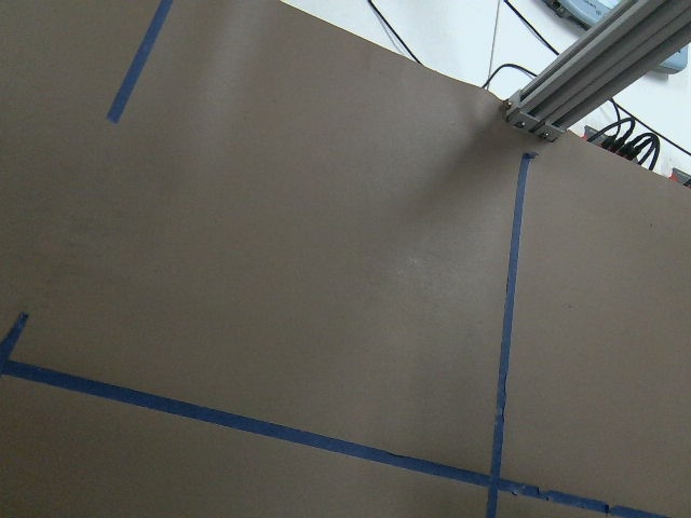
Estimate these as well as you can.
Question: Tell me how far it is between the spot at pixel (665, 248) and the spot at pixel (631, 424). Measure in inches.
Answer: 8.7

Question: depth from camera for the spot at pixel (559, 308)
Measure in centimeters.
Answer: 51.8

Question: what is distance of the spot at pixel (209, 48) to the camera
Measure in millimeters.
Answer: 464

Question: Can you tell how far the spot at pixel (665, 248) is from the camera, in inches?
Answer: 23.5

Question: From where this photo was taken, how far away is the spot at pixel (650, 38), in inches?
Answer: 16.9

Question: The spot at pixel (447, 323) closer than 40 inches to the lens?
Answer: Yes.

